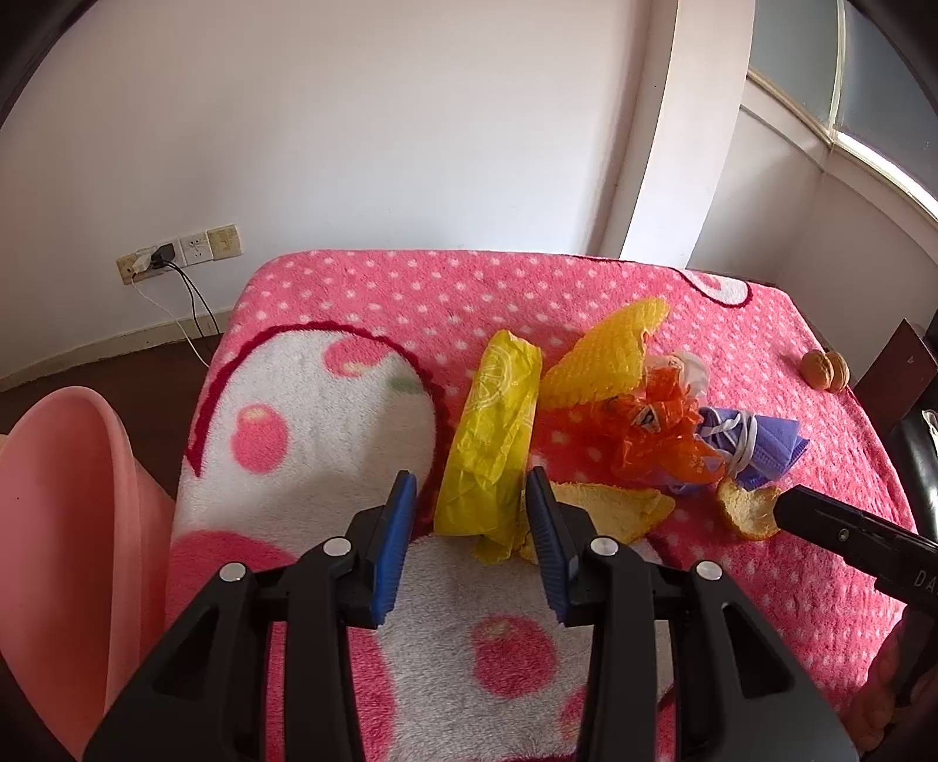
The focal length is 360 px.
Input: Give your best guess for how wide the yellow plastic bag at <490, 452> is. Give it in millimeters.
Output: 28 millimeters
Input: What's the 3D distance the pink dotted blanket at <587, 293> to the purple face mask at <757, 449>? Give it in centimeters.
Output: 15.0 centimeters
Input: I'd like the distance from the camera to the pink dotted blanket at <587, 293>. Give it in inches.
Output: 9.1 inches
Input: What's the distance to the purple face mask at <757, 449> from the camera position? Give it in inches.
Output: 5.0 inches
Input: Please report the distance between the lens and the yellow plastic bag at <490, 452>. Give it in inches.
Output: 4.7 inches
